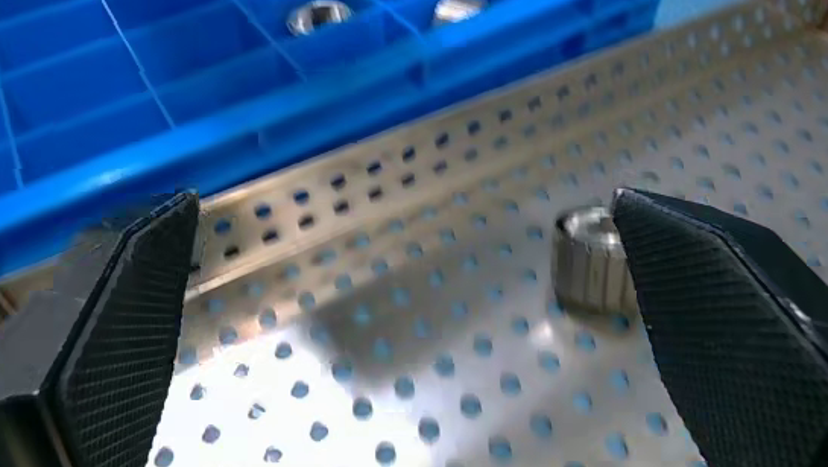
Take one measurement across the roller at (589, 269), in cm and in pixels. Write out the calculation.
True size ≈ 3.7 cm
Edges: (577, 207), (599, 314)
Apparent size = √((599 - 577)² + (314 - 207)²) = 109 px
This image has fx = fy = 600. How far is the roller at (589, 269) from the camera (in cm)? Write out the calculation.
Distance from the camera = focal length · true size / apparent size = 600 · 3.7 / 109 = 20.4 cm
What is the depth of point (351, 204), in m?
0.229
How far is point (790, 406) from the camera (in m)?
0.062
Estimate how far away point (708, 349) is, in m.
0.075
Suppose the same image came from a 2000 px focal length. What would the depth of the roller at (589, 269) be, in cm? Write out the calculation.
Distance from the camera = focal length · true size / apparent size = 2000 · 3.7 / 109 = 67.9 cm
